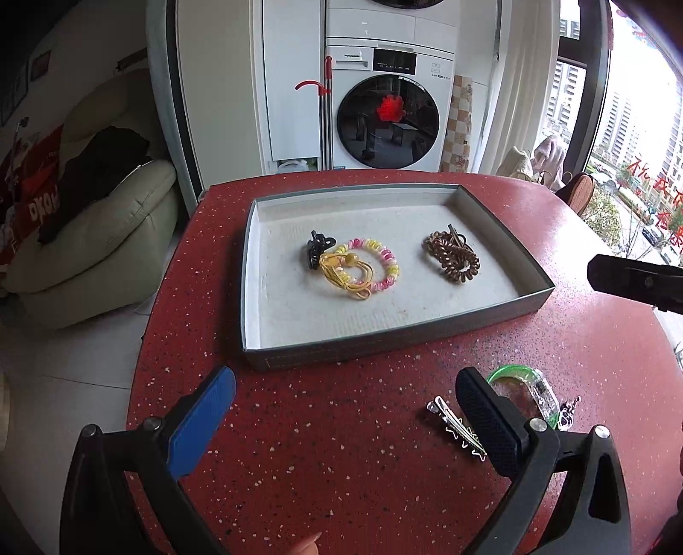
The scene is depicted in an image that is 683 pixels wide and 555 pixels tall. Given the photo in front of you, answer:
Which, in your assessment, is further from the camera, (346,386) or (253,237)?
(253,237)

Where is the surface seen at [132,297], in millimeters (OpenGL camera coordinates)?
(-784, -20, -740)

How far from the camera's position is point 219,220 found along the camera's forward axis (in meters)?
0.332

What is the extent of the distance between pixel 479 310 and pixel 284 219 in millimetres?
248

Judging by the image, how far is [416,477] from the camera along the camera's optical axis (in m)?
0.137

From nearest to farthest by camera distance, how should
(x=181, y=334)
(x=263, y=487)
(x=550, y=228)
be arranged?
1. (x=263, y=487)
2. (x=181, y=334)
3. (x=550, y=228)

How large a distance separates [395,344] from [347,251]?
0.119 meters

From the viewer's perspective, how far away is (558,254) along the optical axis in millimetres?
297

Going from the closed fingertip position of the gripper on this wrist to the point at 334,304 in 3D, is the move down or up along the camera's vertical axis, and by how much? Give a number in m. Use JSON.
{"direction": "up", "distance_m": 0.024}

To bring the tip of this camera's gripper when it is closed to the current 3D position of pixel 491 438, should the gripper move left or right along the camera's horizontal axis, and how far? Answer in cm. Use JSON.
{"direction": "right", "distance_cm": 5.1}

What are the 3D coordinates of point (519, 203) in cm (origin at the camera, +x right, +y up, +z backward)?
(32.5, 16.5, -39.2)

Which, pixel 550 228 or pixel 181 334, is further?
pixel 550 228

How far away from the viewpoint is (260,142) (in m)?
0.789

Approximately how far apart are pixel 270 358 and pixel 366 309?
9.4 cm

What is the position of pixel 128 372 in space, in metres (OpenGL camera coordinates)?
(-0.802, -0.298, -0.701)

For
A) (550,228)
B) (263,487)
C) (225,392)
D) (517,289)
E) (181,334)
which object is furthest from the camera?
(550,228)

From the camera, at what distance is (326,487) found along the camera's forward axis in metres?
0.134

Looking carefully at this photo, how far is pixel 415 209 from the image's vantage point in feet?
1.115

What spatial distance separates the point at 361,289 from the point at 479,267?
0.404 feet

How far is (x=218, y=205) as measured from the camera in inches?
14.18

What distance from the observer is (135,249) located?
63.2 centimetres

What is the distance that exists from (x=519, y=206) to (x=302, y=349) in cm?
45.0

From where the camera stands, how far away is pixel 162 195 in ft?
2.274

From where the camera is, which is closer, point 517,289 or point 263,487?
point 263,487

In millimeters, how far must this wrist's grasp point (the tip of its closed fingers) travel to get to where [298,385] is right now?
71

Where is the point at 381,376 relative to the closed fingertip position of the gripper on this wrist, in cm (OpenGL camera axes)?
(2.8, -2.9, -5.8)

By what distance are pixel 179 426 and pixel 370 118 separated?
49.55 inches
